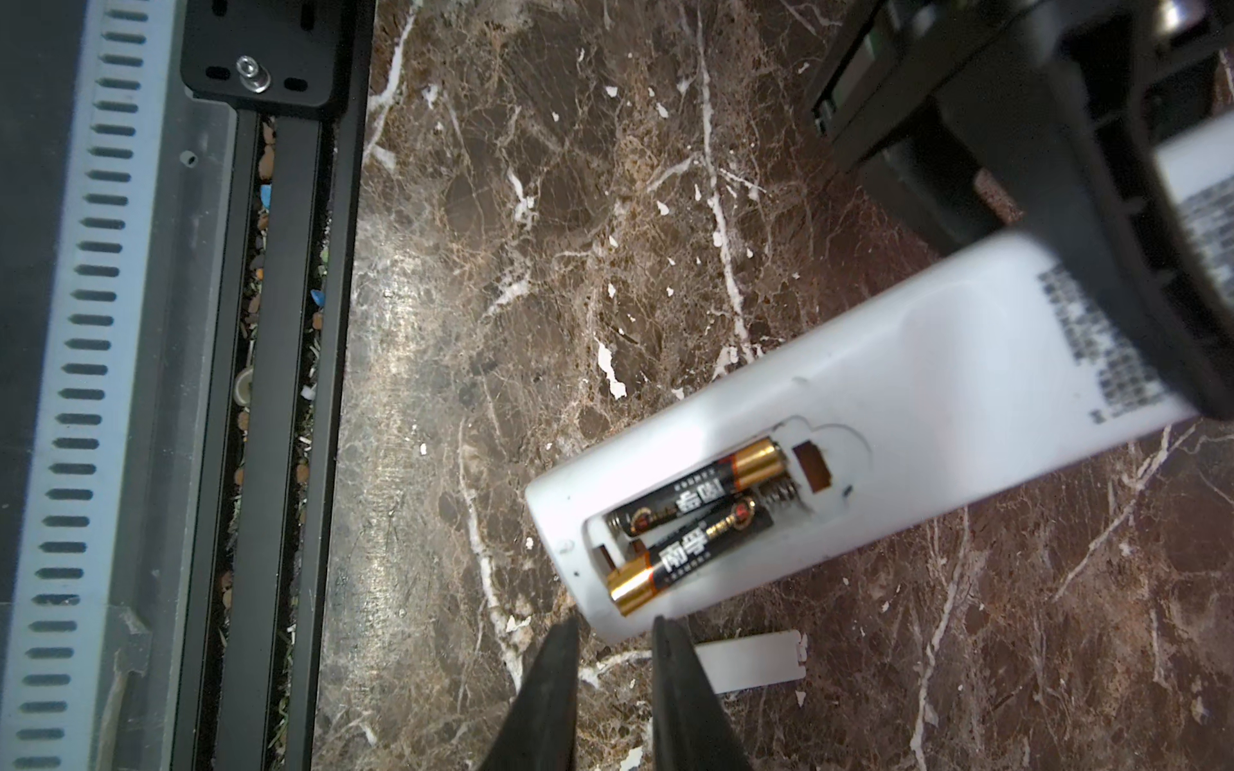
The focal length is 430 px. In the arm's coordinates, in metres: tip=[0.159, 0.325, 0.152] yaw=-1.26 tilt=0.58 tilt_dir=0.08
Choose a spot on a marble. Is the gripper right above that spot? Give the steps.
Marble: at (614, 226)
Where the gripper would land: (597, 616)
Error right in the image ≈ 0.025 m
Error up in the image ≈ 0.157 m
Image right, in the arm's axes = (cos(yaw), sin(yaw)) = (cos(-1.26), sin(-1.26)) = (0.306, -0.952)
Image up, in the arm's axes = (-sin(yaw), cos(yaw)) = (0.952, 0.306)
Move = error right × image right + error up × image up = 0.025 × (0.306, -0.952) + 0.157 × (0.952, 0.306) = (0.157, 0.024) m
Target = tip + move = (0.159, 0.325) + (0.157, 0.024) = (0.316, 0.349) m
Distance to move = √(0.157² + 0.024²) = 0.159 m
Lined up (within 0.02 m)? 0.159 ≥ 0.02, so no
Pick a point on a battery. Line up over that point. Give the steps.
Battery: at (756, 461)
Where the gripper would land: (597, 616)
Error right in the image ≈ 0.035 m
Error up in the image ≈ 0.037 m
Image right, in the arm's axes = (cos(yaw), sin(yaw)) = (cos(-1.26), sin(-1.26)) = (0.306, -0.952)
Image up, in the arm's axes = (-sin(yaw), cos(yaw)) = (0.952, 0.306)
Move = error right × image right + error up × image up = 0.035 × (0.306, -0.952) + 0.037 × (0.952, 0.306) = (0.046, -0.022) m
Target = tip + move = (0.159, 0.325) + (0.046, -0.022) = (0.205, 0.303) m
Distance to move = √(0.046² + (-0.022)²) = 0.051 m
Already lined up (within 0.02 m)? 0.051 ≥ 0.02, so no
